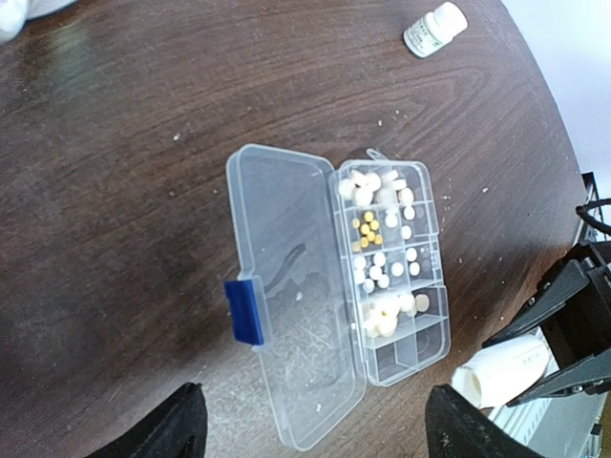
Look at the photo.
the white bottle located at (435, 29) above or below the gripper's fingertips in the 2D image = Above
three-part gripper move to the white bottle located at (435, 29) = Right by 0.092 metres / up by 0.152 metres / forward by 0.189 metres
